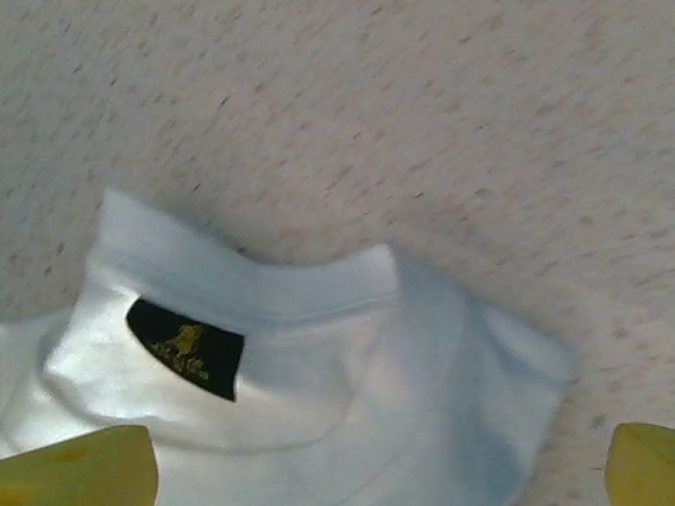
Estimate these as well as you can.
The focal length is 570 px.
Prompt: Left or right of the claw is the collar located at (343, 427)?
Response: Left for the collar located at (343, 427).

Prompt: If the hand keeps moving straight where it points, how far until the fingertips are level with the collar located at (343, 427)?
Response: The collar located at (343, 427): 7.9 centimetres.

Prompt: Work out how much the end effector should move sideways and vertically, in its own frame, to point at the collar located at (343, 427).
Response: Move the gripper 1.2 centimetres left and 7.0 centimetres down.

